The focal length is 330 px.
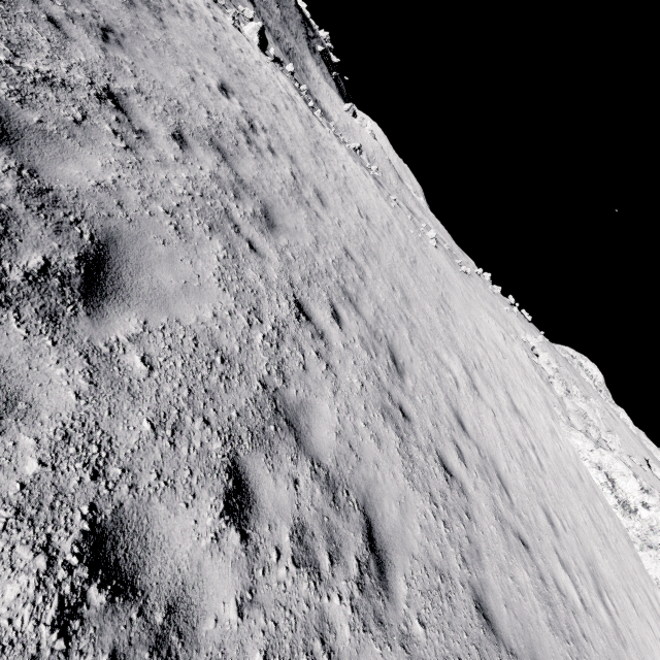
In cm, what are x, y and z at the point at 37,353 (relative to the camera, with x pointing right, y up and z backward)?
(-206, -16, -233)

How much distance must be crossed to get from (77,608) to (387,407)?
484cm

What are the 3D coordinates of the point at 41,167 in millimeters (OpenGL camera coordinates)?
(-2810, 1583, -3217)

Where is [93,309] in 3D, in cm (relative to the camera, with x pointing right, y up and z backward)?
(-203, 17, -282)

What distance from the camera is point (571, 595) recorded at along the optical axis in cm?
746

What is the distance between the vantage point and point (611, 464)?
14.0m

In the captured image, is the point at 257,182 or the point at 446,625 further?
the point at 257,182

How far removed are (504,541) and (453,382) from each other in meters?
4.15

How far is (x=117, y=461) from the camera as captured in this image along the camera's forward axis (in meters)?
2.34

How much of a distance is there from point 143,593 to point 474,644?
14.5 ft

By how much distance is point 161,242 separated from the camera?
155 inches

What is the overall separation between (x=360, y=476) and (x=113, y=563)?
2.95 meters

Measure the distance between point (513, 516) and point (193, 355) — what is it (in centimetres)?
802

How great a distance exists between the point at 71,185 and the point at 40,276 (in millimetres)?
1338

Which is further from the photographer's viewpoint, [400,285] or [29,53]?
[400,285]

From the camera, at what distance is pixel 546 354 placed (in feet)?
62.1

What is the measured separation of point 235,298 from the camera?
175 inches

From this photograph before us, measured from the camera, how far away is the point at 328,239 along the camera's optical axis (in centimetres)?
868

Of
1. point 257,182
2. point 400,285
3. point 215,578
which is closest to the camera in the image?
point 215,578

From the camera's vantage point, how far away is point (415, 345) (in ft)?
29.6

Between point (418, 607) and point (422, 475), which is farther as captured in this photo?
point (422, 475)

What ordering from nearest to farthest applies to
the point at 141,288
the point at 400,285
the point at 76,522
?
the point at 76,522, the point at 141,288, the point at 400,285

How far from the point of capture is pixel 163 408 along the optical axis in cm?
282
